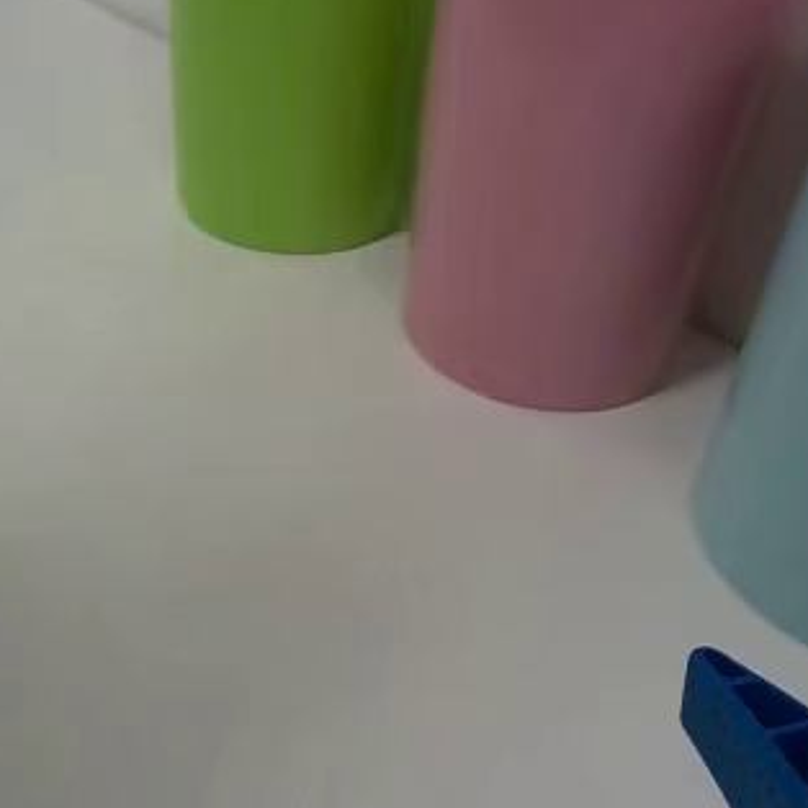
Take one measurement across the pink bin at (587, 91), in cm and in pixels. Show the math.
True size ≈ 13.4 cm
Opposite edges: (425, 123), (730, 149)
Size in pixels = √((730 − 425)² + (149 − 123)²) = 306 px
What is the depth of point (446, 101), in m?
0.456
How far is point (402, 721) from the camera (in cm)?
36.2
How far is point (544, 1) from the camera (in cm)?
39.1
